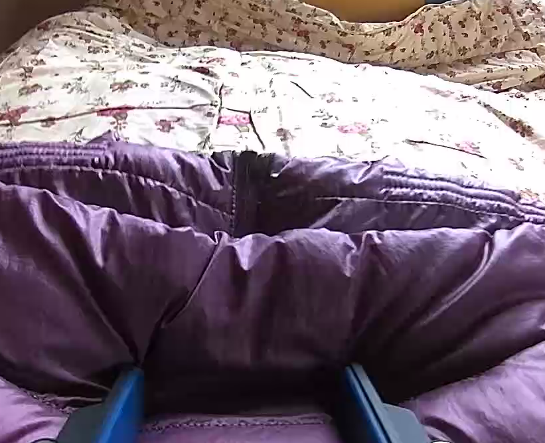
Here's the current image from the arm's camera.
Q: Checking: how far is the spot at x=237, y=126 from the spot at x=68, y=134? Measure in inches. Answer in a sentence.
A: My estimate is 5.1 in.
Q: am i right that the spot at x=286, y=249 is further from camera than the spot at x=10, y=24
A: nope
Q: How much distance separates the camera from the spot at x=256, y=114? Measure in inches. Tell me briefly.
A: Maybe 12.6 in.
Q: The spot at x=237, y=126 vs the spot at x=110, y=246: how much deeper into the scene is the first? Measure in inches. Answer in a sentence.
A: My estimate is 7.7 in.
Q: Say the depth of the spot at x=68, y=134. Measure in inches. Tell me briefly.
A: Around 11.1 in.
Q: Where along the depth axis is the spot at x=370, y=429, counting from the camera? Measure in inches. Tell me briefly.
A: Depth: 3.2 in.
